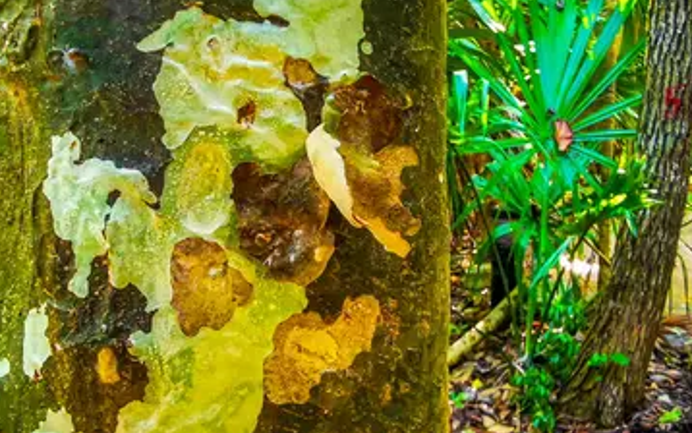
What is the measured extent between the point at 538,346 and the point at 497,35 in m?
1.24

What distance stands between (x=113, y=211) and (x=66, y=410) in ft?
0.41

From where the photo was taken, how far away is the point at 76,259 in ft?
1.35

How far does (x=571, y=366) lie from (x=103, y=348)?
81.5 inches

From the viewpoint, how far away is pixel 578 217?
185cm

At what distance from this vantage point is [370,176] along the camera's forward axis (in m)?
0.41

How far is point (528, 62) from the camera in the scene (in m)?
1.78

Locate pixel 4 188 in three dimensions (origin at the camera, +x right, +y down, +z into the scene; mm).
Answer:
(-223, -18, 444)

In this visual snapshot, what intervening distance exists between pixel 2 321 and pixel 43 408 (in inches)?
2.5

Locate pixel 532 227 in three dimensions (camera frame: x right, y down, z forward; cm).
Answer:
(51, 3, 189)

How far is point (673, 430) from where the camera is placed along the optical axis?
6.90 feet

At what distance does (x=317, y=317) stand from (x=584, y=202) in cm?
162

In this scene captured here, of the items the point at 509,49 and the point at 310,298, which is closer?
the point at 310,298

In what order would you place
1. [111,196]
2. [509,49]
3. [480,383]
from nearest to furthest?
[111,196] → [509,49] → [480,383]

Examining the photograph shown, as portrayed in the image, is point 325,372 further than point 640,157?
No

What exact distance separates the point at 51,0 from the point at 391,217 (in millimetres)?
245

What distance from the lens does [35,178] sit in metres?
0.42

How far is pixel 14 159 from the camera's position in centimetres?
44

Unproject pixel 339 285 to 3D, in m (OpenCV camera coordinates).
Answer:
(0.00, 0.04, 0.42)

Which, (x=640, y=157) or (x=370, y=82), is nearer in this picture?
(x=370, y=82)

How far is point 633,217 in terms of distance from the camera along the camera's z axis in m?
2.01

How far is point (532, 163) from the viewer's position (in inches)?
80.6

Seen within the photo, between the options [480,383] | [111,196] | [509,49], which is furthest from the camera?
[480,383]
